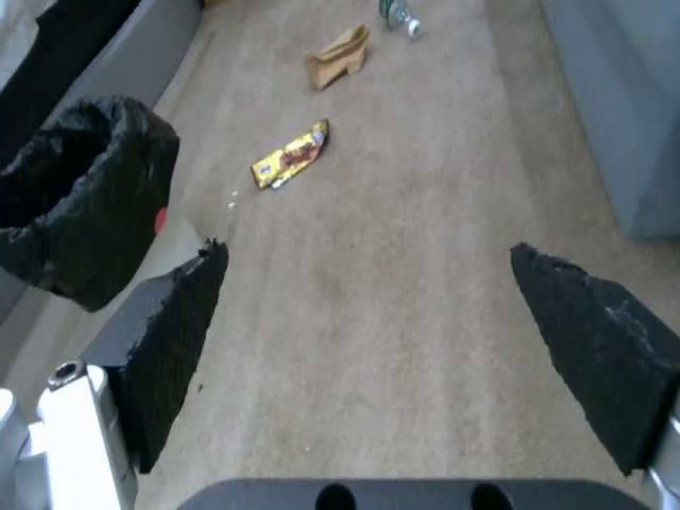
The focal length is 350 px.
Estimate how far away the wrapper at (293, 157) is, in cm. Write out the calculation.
Real span ~ 18.7 cm
Edges: (255, 182), (327, 136)
Span in the image = sqrt((327 - 255)**2 + (182 - 136)**2) = 85 px
Distance = focal length * real span / span in the image = 350 * 18.7 / 85 = 77.0 cm
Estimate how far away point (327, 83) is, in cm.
92.4
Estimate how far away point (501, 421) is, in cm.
43.5
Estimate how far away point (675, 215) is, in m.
0.436
